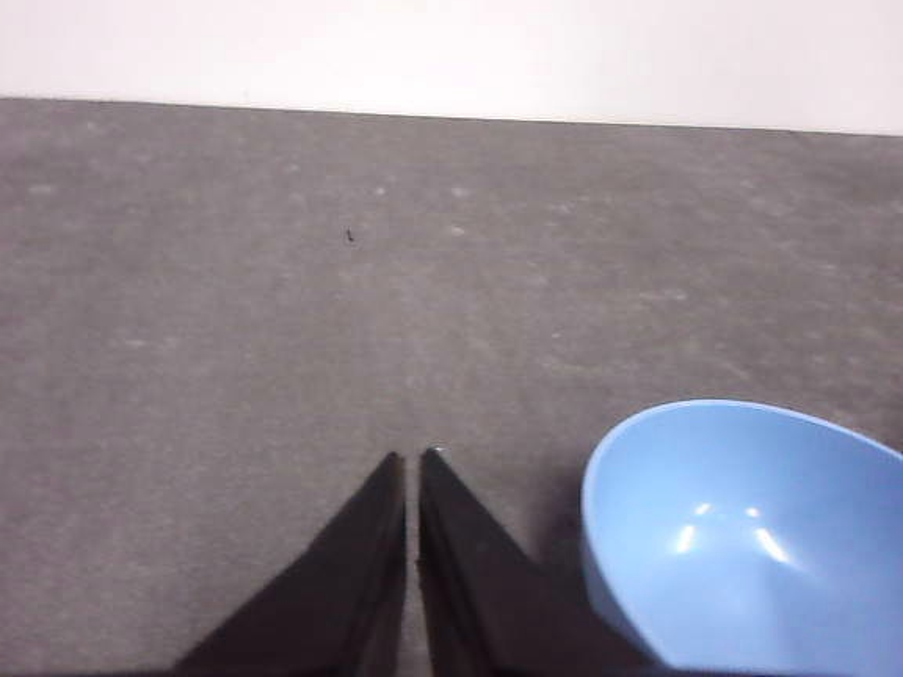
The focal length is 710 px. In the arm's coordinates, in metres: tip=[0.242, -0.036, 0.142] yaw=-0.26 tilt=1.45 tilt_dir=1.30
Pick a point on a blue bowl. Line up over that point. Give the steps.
Blue bowl: pixel (753, 544)
Where the gripper would land: below the picture
Error right in the picture ≈ 0.136 m
Error up in the picture ≈ 0.102 m
Picture right, in the arm's axes = (cos(yaw), sin(yaw)) = (cos(-0.26), sin(-0.26)) = (0.966, -0.257)
Picture up, in the arm's axes = (-sin(yaw), cos(yaw)) = (0.257, 0.966)
Move = error right × picture right + error up × picture up = 0.136 × (0.966, -0.257) + 0.102 × (0.257, 0.966) = (0.158, 0.064) m
Target = tip + move = (0.242, -0.036) + (0.158, 0.064) = (0.400, 0.028) m
Distance to move = √(0.158² + 0.064²) = 0.170 m
Already lined up (within 0.02 m)? 0.170 ≥ 0.02, so no
